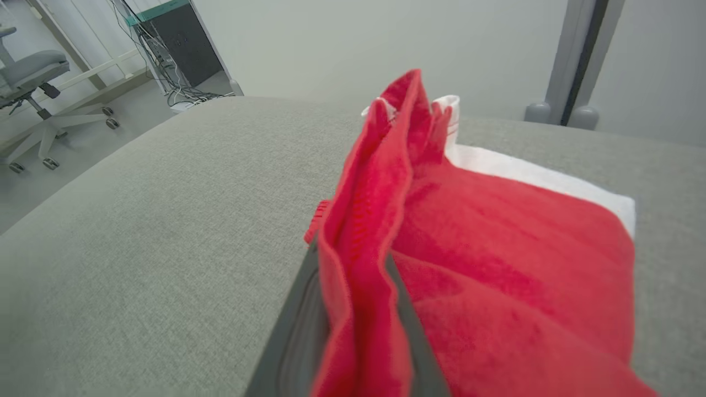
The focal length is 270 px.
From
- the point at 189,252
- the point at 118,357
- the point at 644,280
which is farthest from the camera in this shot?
the point at 189,252

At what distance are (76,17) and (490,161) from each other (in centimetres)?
299.8

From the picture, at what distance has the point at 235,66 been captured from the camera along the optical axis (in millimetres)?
941

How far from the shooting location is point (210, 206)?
251mm

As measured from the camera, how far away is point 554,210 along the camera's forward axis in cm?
15.7

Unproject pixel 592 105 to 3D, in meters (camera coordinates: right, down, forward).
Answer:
(0.409, -0.150, 0.441)

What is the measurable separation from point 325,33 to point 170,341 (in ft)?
2.245

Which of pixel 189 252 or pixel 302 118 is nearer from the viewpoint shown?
pixel 189 252

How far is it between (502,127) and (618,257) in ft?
0.560

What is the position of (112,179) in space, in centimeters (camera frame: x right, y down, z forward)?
(-32.0, -1.9, 35.0)

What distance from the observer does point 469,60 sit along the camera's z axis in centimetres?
50.6

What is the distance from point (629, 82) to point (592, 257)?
447 millimetres

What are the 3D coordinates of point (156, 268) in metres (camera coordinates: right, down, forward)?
(-0.156, 0.060, 0.210)

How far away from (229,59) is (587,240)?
3.584ft

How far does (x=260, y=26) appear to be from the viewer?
750 mm

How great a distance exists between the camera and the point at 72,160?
5.215 ft

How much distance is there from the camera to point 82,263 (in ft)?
0.781

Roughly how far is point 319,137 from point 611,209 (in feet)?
0.858

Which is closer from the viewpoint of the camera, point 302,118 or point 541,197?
point 541,197

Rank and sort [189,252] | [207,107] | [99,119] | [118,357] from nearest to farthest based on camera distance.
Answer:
[118,357], [189,252], [207,107], [99,119]

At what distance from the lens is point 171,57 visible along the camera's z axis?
1.653 m

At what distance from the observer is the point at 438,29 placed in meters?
0.499

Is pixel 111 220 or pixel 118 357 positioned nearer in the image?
pixel 118 357
